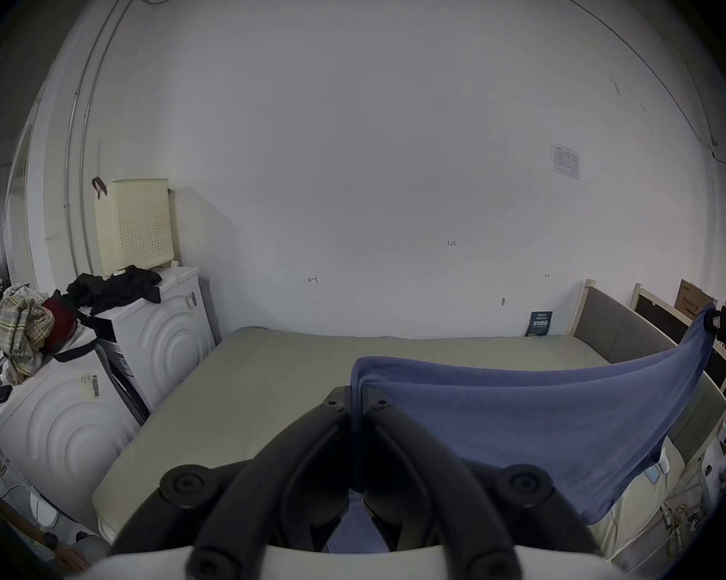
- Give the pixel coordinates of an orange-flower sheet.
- I can't see the orange-flower sheet here.
- How far is the surface at (148, 254) from me, looking through this camera? Reply in plain English.
- Approximately 82.7 centimetres.
- Is an olive-green sheet visible? (Y/N)
- Y
